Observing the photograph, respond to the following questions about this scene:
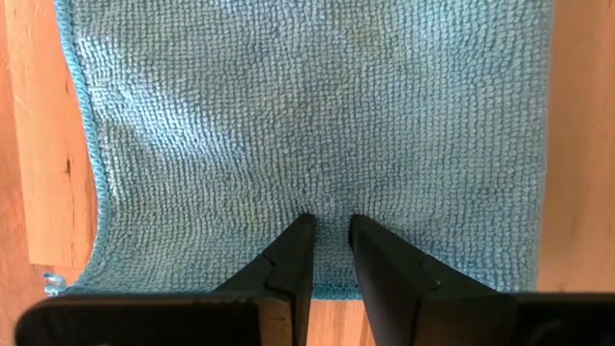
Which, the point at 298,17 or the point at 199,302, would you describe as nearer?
the point at 199,302

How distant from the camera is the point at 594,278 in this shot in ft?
0.325

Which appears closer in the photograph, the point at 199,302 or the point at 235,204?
the point at 199,302

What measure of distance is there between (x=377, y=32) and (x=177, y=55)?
0.061m

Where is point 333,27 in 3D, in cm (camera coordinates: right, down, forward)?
(0.8, -4.3, 9.3)

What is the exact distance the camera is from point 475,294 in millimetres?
56

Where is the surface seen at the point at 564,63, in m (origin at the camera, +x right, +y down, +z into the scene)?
(0.073, -0.031, 0.088)

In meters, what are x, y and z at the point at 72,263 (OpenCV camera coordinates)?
(-0.085, 0.033, 0.113)

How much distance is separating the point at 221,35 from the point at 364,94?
47mm

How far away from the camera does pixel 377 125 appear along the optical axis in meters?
0.098

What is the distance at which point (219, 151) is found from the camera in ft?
0.333

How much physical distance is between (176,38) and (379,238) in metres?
0.085

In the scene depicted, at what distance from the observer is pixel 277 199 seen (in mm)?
104

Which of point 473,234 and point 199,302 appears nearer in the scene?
point 199,302

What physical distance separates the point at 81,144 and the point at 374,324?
4.22 inches

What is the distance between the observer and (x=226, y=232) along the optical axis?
0.107 metres

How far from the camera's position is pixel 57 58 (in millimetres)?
98

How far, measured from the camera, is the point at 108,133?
0.103 m

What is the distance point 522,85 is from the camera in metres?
0.090

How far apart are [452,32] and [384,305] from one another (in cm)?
7.9

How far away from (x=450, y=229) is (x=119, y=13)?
0.123m
